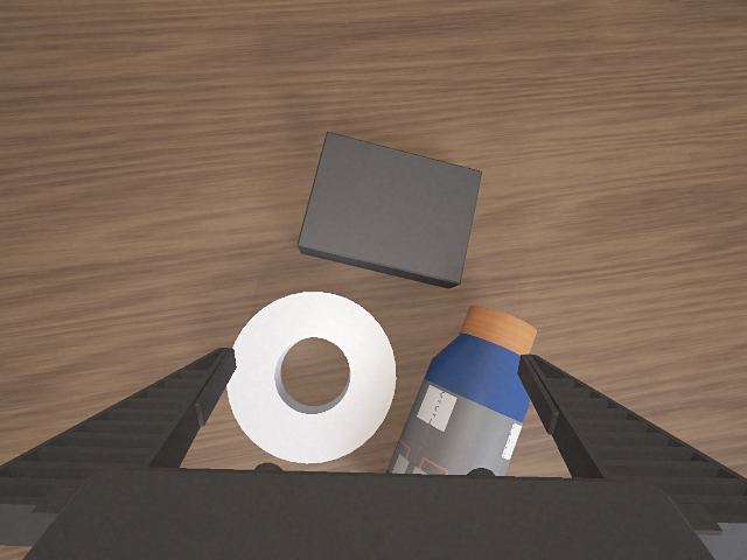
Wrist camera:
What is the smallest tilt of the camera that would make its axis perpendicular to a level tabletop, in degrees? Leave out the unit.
9
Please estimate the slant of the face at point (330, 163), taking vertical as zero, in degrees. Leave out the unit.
90
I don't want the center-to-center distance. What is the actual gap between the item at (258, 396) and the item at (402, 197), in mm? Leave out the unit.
17
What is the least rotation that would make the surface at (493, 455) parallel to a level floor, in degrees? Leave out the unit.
21
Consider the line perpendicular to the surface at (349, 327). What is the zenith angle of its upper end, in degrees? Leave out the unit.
0
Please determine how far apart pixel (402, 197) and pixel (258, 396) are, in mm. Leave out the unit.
106
